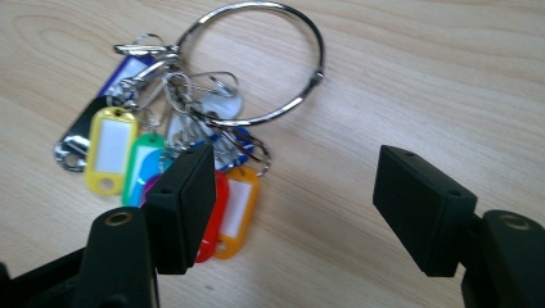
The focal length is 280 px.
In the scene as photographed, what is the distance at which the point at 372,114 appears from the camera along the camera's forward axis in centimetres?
15.5

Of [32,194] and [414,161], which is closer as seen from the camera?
[414,161]

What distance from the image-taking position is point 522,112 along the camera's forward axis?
0.151m

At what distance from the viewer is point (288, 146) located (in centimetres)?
15.3

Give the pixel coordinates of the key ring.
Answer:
[257,63]

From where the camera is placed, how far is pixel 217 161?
143 mm

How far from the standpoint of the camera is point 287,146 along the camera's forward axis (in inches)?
6.03

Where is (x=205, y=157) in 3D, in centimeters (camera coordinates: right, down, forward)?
(-2.2, 0.1, 9.1)

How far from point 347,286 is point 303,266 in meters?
0.024

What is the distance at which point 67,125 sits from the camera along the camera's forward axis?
162 millimetres

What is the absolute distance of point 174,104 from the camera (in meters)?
0.142

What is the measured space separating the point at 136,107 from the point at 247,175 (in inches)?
2.88

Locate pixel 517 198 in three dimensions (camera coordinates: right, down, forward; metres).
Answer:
(0.126, 0.023, 0.143)

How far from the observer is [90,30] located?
0.572ft

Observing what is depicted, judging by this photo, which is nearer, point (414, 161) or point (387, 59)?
point (414, 161)

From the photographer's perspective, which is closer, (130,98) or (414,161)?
(414,161)

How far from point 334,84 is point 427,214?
103 mm

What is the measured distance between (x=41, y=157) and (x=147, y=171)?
7.0 cm
